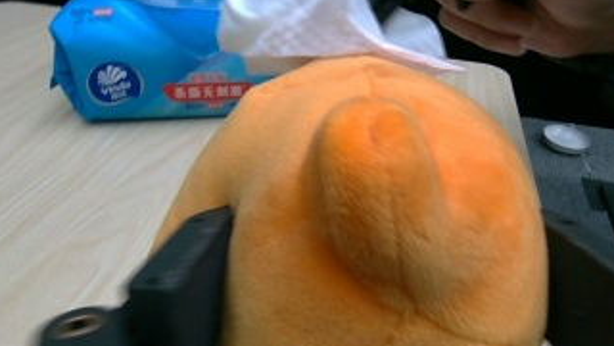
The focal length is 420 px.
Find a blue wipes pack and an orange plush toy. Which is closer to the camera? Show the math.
Blue wipes pack: pixel (142, 66), depth ≈ 28.1 cm
Orange plush toy: pixel (365, 172), depth ≈ 6.8 cm
Depths: 6.8 < 28.1
Answer: orange plush toy
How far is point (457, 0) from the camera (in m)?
0.186
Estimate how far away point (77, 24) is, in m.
0.270
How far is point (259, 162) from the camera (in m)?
0.080
